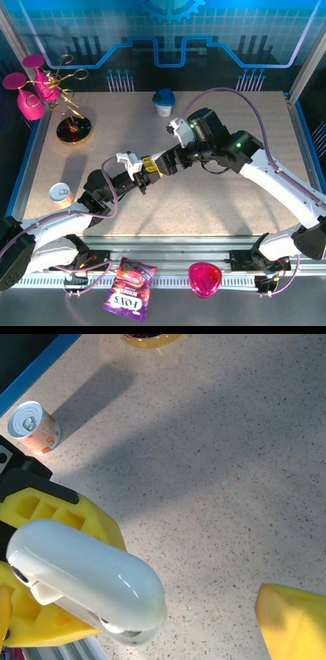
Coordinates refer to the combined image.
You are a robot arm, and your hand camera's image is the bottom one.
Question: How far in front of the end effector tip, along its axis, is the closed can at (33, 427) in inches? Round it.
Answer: The closed can at (33, 427) is 16 in ahead.

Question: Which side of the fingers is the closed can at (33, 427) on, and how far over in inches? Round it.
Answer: 7 in left, more or less.

